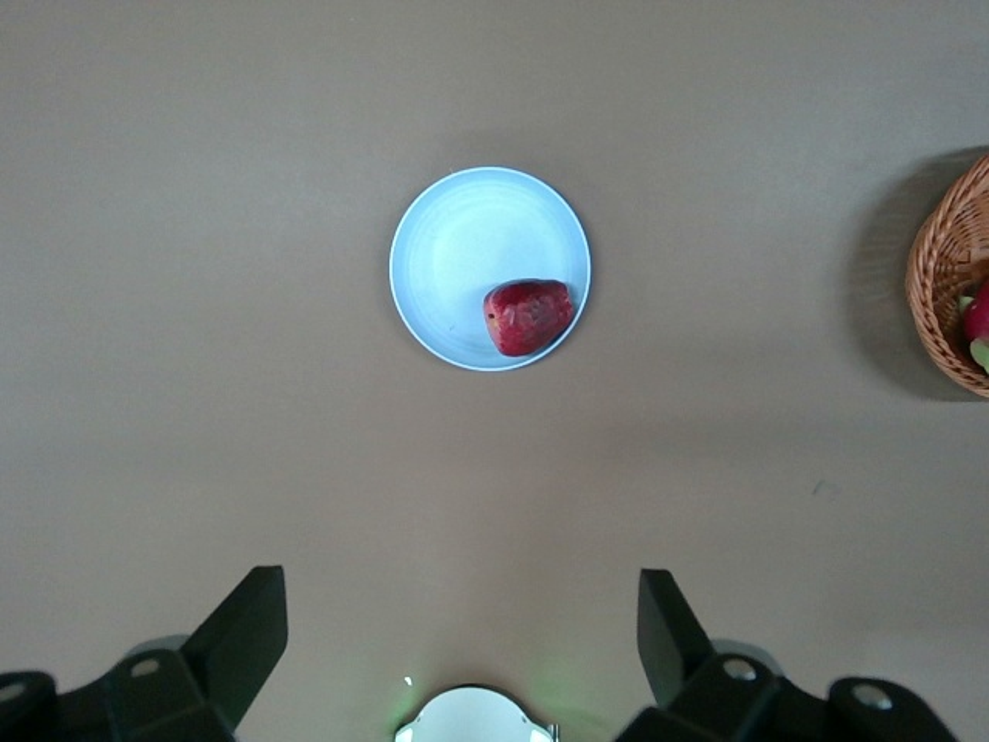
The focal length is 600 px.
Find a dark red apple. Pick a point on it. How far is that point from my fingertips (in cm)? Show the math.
Where the fingertips would meet: at (461, 604), depth ≈ 16.4 cm
Dark red apple: at (527, 313), depth ≈ 56.7 cm
Forward = object depth − fingertip depth = 56.7 − 16.4 = 40.3 cm
Right of the fingertips ≈ 3.7 cm
Down from the fingertips ≈ -12.3 cm
Total distance = √(forward² + right² + down²) = √(40.3² + 3.7² + (-12.3)²) = 42.3 cm
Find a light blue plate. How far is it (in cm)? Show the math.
Location: (486, 228)
Opposite edges: (489, 167), (489, 370)
Size in pixels = 370 − 167 = 203 px
Actual size ≈ 19.7 cm
Distance = focal length × actual size ÷ size in pixels = 600 × 19.7 ÷ 203 = 58.2 cm
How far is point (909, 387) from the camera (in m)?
0.616
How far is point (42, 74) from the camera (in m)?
0.587
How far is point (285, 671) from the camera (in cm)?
71.1
